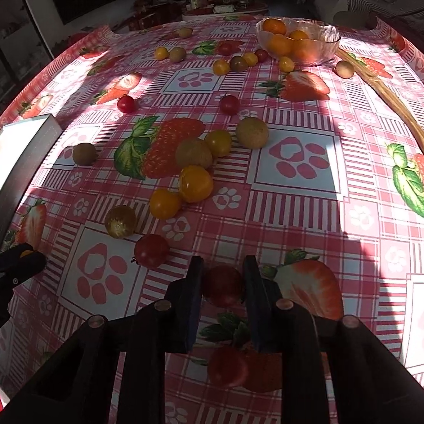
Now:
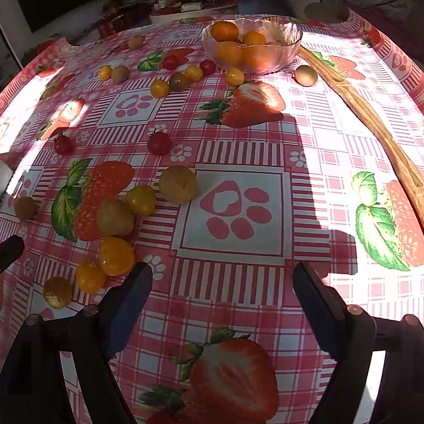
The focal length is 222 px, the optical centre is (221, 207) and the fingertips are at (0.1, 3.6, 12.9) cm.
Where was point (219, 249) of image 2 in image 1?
[289, 185]
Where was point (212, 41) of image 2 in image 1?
[267, 33]
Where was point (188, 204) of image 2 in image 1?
[259, 150]
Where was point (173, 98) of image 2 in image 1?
[233, 76]
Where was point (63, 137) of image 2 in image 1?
[128, 97]
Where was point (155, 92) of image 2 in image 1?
[216, 69]
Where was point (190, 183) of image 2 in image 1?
[264, 131]
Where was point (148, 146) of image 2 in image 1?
[220, 106]
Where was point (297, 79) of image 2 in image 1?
[337, 71]
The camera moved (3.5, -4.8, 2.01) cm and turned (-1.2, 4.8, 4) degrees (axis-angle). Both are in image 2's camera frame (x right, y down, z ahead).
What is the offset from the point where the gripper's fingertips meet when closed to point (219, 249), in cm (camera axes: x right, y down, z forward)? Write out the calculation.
Match in image 1: (289, 185)
Lens distortion: small
Corrected for the turn = (289, 185) rotated by (1.2, -4.8, -4) degrees = (267, 177)
Parallax in y = 177 - 249 = -72 px
Pixels from centre = 177 - 207 = -30 px
Depth = (focal length · move down - pixels from centre · move ahead) / parallax = (222 · (-4.8) - (-30) · 2.01) / (-72) = (-1065.6 - (-60.3)) / (-72) = -1005.3 / (-72) = 14.0 cm
Right of the camera = (x - centre x) · depth / focal length = (219 - 221) · 14.0 / 222 = -0.1 cm
Down from the camera = (y - centre y) · depth / focal length = (249 - 207) · 14.0 / 222 = 2.6 cm
From the fingertips = (right, down, depth) - fingertips = (-0.1, 2.6, 14.0) - (0.1, 3.6, 12.9) = (-0.2, -1.0, 1.1) cm
Would closing now pinch that exact spot? maybe
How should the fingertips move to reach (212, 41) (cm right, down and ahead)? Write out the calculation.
Match in image 1: (267, 33)
Lens distortion: too large to triangulate
Depth by eye ≈ 18.7 cm
Right of the camera ≈ -0.9 cm
Down from the camera ≈ -17.6 cm
From the fingertips = (right, down, depth) - fingertips = (-0.9, -17.6, 18.7) - (0.1, 3.6, 12.9) = (-1.0, -21.2, 5.8) cm
Would closing now pinch that exact spot? no
